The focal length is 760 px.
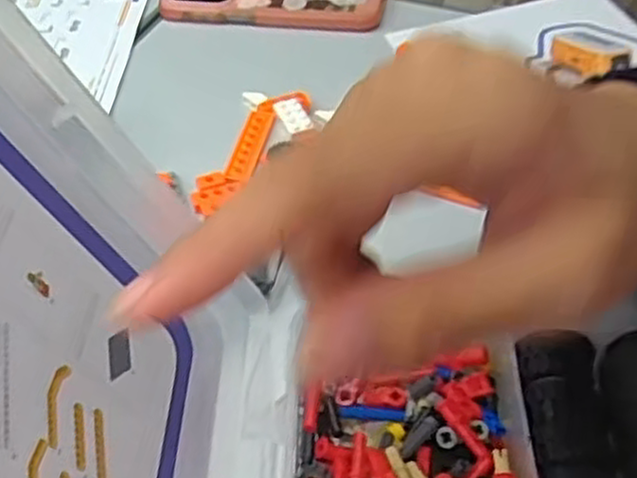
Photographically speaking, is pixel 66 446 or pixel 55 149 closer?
pixel 66 446

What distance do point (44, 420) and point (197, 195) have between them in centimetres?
26.5

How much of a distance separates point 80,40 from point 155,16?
0.060 meters

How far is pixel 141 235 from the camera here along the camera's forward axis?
9.60 inches

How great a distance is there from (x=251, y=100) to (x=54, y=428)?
0.344 metres

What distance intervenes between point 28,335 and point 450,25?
17.88 inches

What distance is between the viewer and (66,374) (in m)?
0.193

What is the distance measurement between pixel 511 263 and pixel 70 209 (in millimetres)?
120

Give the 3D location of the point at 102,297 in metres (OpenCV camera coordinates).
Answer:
(-0.062, 0.017, 0.212)

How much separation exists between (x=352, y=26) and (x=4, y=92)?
0.387 m

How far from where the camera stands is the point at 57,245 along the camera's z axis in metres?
0.203

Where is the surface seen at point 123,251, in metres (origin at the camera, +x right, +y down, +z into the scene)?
(-0.061, 0.004, 0.230)

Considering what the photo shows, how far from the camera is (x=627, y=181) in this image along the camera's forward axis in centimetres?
17.4

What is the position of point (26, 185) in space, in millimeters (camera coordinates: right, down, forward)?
(-79, -14, 196)

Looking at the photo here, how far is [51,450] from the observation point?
181 millimetres

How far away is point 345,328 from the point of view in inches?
6.19

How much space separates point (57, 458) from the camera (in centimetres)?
18.1

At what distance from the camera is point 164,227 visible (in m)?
0.253

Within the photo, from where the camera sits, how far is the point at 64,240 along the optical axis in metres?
0.206
